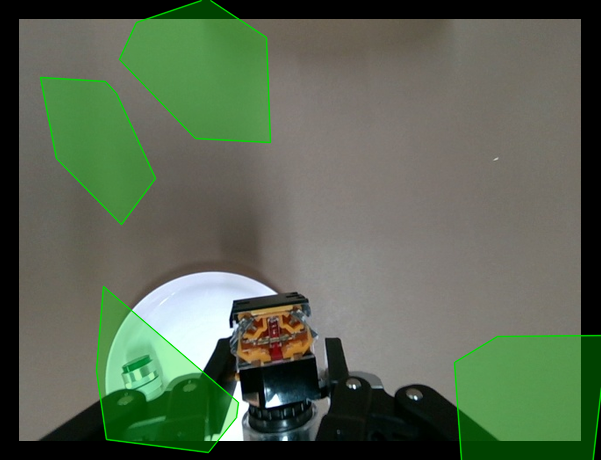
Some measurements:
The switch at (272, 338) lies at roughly 136 mm from the camera.
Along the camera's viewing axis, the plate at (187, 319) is 307 mm out.
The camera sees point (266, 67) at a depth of 331 mm.
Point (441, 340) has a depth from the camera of 329 mm.
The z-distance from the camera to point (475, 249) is 336 mm.
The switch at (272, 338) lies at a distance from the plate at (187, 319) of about 198 mm.
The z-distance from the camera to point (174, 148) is 322 mm.
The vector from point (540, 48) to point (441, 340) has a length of 316 mm.
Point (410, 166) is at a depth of 336 mm.
